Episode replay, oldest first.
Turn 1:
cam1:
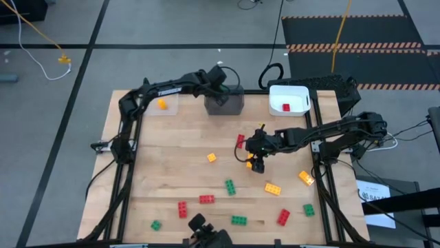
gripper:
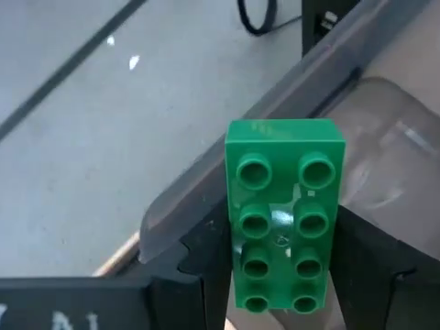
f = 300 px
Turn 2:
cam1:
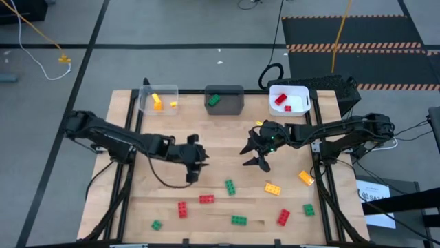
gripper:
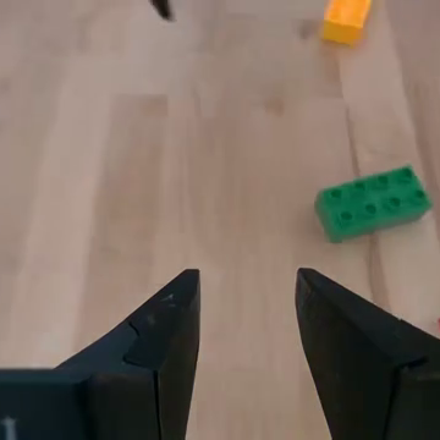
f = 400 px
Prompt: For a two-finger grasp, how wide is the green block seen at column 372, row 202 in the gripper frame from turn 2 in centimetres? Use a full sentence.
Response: A gripper closing on the green block seen at column 372, row 202 in the gripper frame from turn 2 needs an opening of about 3.6 centimeters.

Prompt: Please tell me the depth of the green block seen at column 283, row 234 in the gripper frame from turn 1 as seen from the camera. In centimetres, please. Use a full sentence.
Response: As far as I can tell, the green block seen at column 283, row 234 in the gripper frame from turn 1 is 9.0 centimeters from the camera.

